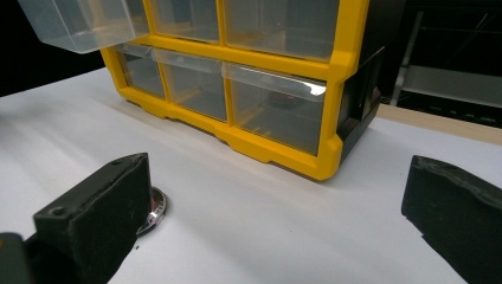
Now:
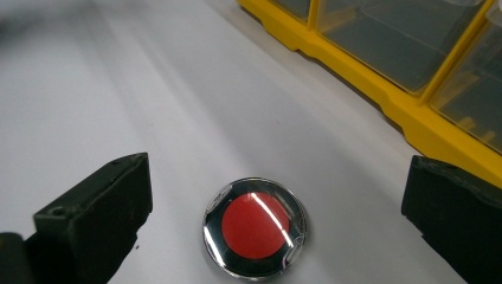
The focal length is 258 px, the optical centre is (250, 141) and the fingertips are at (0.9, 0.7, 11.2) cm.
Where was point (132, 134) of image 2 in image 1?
[36, 189]
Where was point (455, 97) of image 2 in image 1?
[250, 119]
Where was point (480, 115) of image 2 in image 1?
[262, 124]
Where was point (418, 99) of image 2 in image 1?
[228, 123]
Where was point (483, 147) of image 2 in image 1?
[265, 139]
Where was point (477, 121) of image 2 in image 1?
[261, 127]
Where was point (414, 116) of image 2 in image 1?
[229, 132]
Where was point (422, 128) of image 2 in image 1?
[235, 138]
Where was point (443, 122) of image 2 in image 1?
[244, 132]
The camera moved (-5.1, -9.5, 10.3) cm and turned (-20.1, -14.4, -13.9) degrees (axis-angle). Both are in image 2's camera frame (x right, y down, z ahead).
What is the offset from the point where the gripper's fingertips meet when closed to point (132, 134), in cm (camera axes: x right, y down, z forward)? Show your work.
Match in image 1: (36, 189)
Lens distortion: small
Without the rotation = (36, 189) rotated by (20.1, 14.4, 13.9) degrees = (130, 58)
Shift in y = 58 - 134 = -76 px
Pixels from centre = 58 - 141 = -83 px
Depth = (focal length * move down - pixels from centre * move ahead) / shift = (258 * (-9.5) - (-83) * 10.3) / (-76) = (-2451 - (-854.9)) / (-76) = -1596.1 / (-76) = 21.0 cm
Right of the camera = (x - centre x) * depth / focal length = (132 - 250) * 21.0 / 258 = -9.6 cm
Down from the camera = (y - centre y) * depth / focal length = (134 - 141) * 21.0 / 258 = -0.6 cm
Offset = (right, down, depth) - fingertips = (-9.6, -0.6, 21.0) - (0.9, 0.7, 11.2) = (-10.5, -1.3, 9.8) cm
Would the fingertips close on that exact spot? no
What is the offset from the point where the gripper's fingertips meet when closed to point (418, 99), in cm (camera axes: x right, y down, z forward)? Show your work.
Match in image 1: (228, 123)
Lens distortion: small
Without the rotation = (228, 123) rotated by (20.1, 14.4, 13.9) degrees = (312, 28)
Shift in x = 312 - 418 = -106 px
Pixels from centre = 312 - 250 = 62 px
Depth = (focal length * move right - pixels from centre * move ahead) / shift = (258 * (-5.1) - 62 * 10.3) / (-106) = (-1315.8 - 638.6) / (-106) = -1954.4 / (-106) = 18.4 cm
Right of the camera ≈ 12.1 cm
Down from the camera ≈ -3.0 cm
Offset = (right, down, depth) - fingertips = (12.1, -3.0, 18.4) - (0.9, 0.7, 11.2) = (11.2, -3.7, 7.2) cm
Would the fingertips close on that exact spot? no
